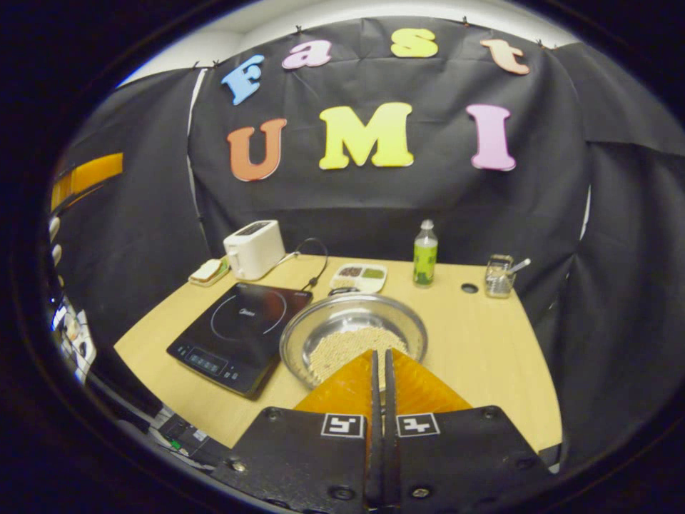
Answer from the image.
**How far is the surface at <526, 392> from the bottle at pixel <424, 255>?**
0.460 m.

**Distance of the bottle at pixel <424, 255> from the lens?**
0.604 m.

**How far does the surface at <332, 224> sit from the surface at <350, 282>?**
0.390 m.

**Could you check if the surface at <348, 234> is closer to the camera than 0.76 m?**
No.

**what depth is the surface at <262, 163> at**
0.925 m.

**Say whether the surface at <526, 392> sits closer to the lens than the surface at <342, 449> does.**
No.

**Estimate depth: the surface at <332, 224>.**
0.984 m.

